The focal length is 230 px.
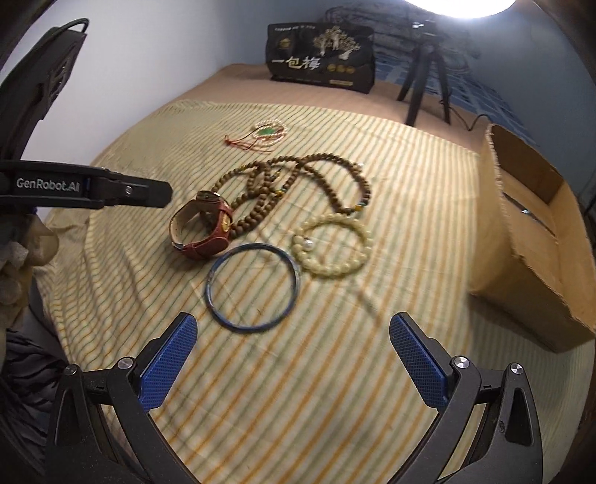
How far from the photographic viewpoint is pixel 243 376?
0.426 ft

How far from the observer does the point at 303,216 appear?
19.6cm

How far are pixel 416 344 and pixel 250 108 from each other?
0.391 meters

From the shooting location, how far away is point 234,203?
209mm

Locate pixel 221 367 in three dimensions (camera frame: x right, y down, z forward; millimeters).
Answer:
(-49, 81, 134)

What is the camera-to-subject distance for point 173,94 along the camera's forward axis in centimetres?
43.9

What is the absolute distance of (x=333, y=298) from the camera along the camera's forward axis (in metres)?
0.156

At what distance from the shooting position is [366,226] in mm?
185

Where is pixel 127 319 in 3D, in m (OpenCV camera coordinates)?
(-0.145, 0.062, 0.154)

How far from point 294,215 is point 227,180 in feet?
0.295

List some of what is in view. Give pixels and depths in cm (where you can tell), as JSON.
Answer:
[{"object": "thin blue bangle", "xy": [251, 285]}, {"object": "open cardboard box", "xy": [536, 238]}, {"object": "long brown bead necklace", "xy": [290, 182]}, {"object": "black printed bag", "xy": [320, 56], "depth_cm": 34.4}, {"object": "black tripod", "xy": [425, 75], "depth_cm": 23.7}, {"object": "cream bead bracelet", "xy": [333, 245]}]

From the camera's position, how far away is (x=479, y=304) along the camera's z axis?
0.451ft

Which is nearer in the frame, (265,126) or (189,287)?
(189,287)

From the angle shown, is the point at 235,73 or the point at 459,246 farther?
the point at 235,73

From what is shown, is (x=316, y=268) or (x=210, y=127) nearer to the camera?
(x=316, y=268)

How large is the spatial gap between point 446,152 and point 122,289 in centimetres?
42.0

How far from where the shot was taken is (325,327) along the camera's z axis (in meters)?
0.145

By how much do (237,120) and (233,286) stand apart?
0.277 metres
